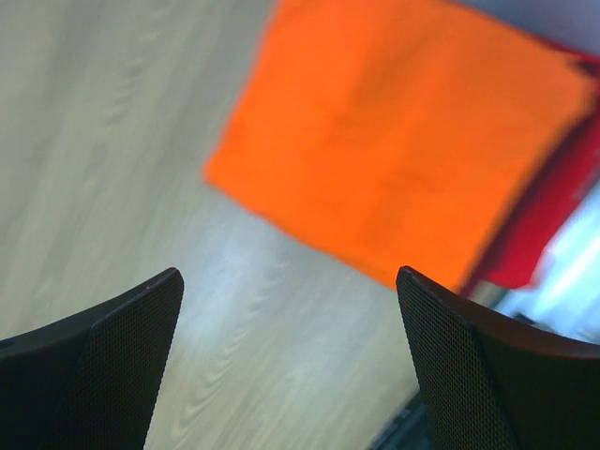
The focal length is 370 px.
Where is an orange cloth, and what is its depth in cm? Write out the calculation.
Position in the image: (390, 127)
Opposite edges: (257, 63), (518, 191)
Size in the image = sqrt((518 - 257)^2 + (191 - 63)^2) = 291 px
Actual size ≈ 21.9 cm
Depth = focal length * actual size / size in the image = 370 * 21.9 / 291 = 27.8 cm
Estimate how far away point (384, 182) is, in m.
0.282
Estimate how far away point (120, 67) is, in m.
0.343
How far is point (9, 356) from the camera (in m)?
0.065
